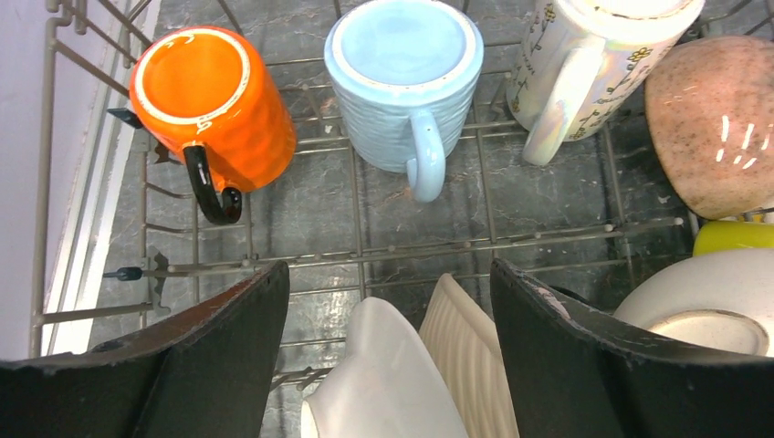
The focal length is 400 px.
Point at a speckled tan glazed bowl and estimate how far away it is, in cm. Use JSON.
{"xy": [710, 81], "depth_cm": 24.1}
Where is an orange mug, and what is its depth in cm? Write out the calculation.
Position in the image: (205, 99)
Edge pixels: (170, 149), (272, 79)
Size in the image = sqrt((272 - 170)^2 + (149 - 79)^2) = 124 px
Actual size ≈ 7.7 cm
Depth = focal length * actual size / size in the image = 400 * 7.7 / 124 = 24.8 cm
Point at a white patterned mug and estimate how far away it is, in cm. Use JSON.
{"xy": [598, 41], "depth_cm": 21.8}
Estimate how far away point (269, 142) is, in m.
0.275
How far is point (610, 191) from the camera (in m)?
0.356
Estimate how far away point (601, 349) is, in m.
0.070
